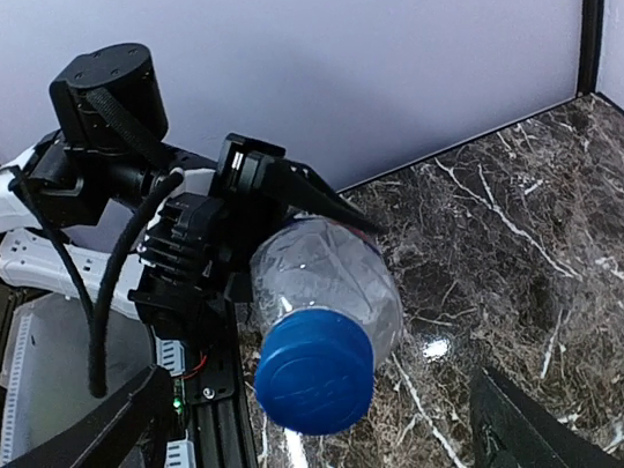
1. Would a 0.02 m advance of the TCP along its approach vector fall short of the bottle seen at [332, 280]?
Yes
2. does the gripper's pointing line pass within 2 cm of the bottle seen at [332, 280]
Yes
